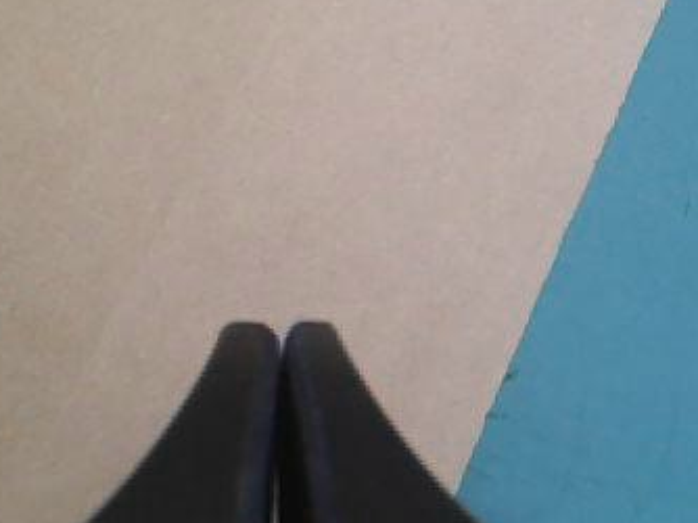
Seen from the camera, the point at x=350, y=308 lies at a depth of two hundred eighty-three millimetres.
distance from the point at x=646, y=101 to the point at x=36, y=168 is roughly one hundred seventy-four millimetres
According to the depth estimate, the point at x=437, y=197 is two hundred ninety millimetres from the camera.
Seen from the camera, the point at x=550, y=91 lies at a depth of two hundred ninety-nine millimetres.
